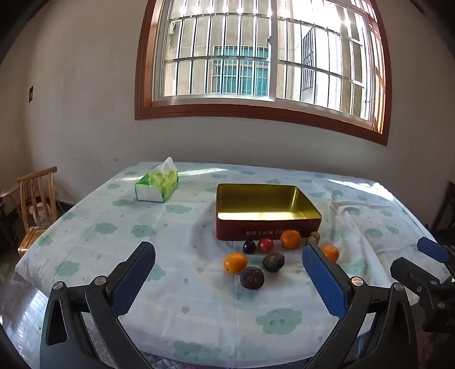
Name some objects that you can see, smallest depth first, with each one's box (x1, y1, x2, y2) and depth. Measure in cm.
1. dark brown round fruit: [240, 267, 264, 290]; 24.6 cm
2. orange fruit: [223, 253, 248, 274]; 27.1 cm
3. dark brown round fruit: [262, 252, 285, 273]; 27.6 cm
4. orange fruit: [321, 245, 339, 263]; 27.8 cm
5. red tomato: [257, 238, 274, 253]; 32.4 cm
6. orange fruit: [280, 229, 301, 250]; 32.8 cm
7. red metal tin box: [216, 184, 322, 241]; 46.3 cm
8. green tissue pack: [135, 157, 179, 202]; 47.8 cm

